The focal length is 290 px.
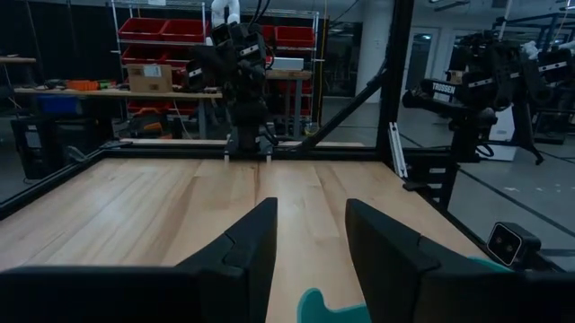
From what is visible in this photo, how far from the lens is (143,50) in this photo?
366.7 cm

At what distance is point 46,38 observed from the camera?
3.51m

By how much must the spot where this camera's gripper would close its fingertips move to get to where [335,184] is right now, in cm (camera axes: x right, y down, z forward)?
(8.9, 2.4, 51.8)

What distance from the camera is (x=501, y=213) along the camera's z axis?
2402 millimetres

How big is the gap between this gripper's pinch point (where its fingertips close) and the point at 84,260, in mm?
390

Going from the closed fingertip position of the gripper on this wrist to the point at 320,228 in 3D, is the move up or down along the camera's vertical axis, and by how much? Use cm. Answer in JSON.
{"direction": "down", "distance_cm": 8.2}

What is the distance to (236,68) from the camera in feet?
1.80

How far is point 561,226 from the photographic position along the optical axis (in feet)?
7.36

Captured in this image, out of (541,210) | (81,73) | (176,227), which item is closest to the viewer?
(176,227)

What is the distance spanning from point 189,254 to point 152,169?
35.6 centimetres

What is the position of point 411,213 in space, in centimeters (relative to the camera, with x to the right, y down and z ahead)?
(21.7, 8.9, 51.8)

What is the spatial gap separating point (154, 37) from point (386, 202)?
398.1cm

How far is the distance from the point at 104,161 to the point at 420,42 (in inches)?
206.15

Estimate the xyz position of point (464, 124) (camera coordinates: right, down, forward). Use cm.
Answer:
(47.7, -11.0, 78.9)

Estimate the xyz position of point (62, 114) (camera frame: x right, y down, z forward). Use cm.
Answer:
(-212.2, -46.9, 269.2)

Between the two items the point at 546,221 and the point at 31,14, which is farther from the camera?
the point at 31,14

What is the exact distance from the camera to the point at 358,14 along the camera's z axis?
4806mm

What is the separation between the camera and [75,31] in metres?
3.59

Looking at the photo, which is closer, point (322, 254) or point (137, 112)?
point (322, 254)

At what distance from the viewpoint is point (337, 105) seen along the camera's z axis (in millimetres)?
4957

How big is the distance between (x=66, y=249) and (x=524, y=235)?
599 mm

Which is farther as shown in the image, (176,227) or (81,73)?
(81,73)

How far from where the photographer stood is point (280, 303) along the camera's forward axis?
1.037ft

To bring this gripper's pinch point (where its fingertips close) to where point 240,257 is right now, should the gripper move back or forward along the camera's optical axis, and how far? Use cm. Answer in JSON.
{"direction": "back", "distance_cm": 4.7}

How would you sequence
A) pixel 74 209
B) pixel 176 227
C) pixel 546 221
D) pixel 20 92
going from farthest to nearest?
pixel 20 92 > pixel 546 221 > pixel 74 209 > pixel 176 227

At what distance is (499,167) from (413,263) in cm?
430.0

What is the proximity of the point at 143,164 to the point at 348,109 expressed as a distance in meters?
0.52
